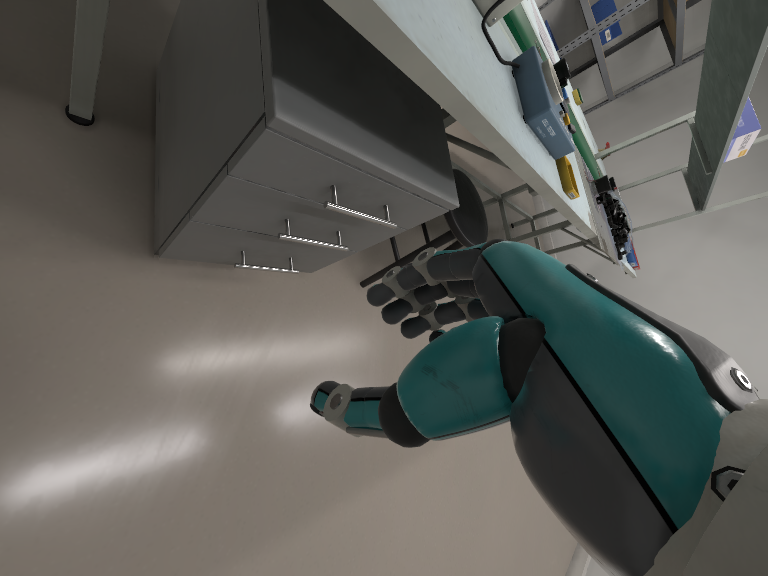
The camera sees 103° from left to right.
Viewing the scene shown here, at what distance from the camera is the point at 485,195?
2.503m

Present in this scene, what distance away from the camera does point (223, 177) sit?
447mm

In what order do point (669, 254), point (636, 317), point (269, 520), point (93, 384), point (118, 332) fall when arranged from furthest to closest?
point (669, 254) > point (269, 520) > point (118, 332) > point (93, 384) > point (636, 317)

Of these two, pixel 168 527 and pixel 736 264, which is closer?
pixel 168 527

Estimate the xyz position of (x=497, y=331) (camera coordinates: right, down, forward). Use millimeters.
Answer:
(21, 8, 57)

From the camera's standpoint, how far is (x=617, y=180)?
3.108 metres

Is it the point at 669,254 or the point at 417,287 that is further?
the point at 669,254

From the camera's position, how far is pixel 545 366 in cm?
4.8

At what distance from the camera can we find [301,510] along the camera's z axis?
85.9 centimetres

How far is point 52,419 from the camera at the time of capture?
1.857 feet

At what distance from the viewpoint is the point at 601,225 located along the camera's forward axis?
1.147 meters

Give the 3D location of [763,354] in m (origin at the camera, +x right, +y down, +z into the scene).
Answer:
(3.007, 0.527, 2.413)

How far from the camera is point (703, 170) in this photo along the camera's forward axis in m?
1.656

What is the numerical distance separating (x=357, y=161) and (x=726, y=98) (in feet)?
4.740

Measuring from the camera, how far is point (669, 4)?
207.4cm

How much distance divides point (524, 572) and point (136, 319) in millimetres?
2186

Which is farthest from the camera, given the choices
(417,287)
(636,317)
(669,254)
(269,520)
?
(669,254)

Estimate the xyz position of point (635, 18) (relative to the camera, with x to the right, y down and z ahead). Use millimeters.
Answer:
(1991, -2134, 2412)

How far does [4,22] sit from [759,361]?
433.9 centimetres

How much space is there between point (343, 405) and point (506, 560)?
2086 millimetres

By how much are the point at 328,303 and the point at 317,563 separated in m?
0.757

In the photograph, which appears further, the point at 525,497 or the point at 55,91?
the point at 525,497

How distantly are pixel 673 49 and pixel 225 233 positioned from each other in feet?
11.751
